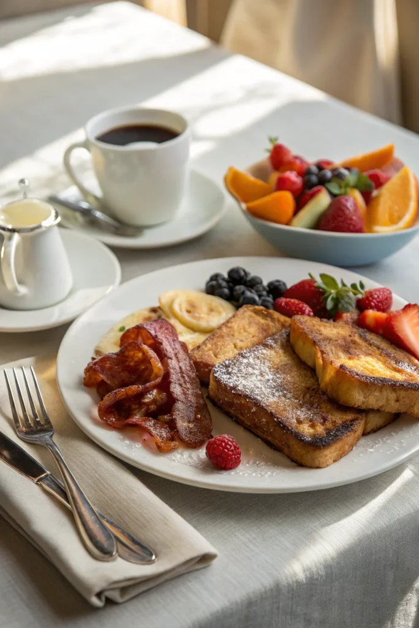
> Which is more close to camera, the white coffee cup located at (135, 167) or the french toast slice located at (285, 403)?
the french toast slice
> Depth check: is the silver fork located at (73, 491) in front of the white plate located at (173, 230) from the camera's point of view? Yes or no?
yes
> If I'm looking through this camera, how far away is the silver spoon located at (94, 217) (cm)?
99.8 cm
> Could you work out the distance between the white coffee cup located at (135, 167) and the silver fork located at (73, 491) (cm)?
35.7 cm
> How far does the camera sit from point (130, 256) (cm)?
97.5 cm
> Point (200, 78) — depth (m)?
1.317 m
